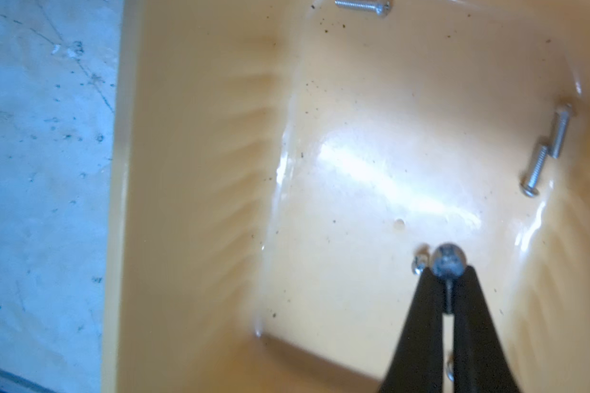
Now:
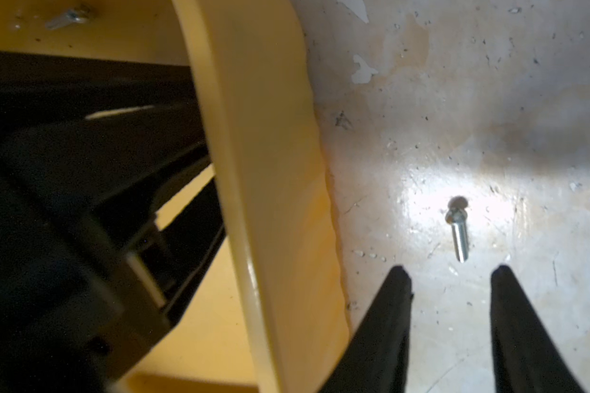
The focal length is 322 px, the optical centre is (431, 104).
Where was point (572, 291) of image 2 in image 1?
out of view
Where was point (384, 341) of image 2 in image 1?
on the gripper
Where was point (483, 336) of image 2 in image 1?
out of view
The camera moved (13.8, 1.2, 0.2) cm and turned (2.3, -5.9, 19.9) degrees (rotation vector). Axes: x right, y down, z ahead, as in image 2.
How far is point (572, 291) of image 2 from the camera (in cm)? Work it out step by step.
Match in image 1: out of view, so can't triangulate
Depth ≈ 14.4 cm
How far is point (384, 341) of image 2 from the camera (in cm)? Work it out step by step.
Match in image 1: it moves with the camera, so can't triangulate
Depth ≈ 6.6 cm
